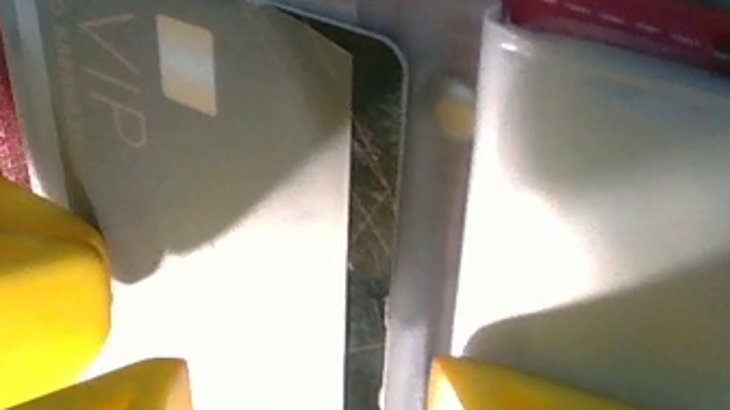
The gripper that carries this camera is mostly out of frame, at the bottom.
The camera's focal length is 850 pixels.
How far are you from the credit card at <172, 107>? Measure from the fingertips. 3.7 centimetres
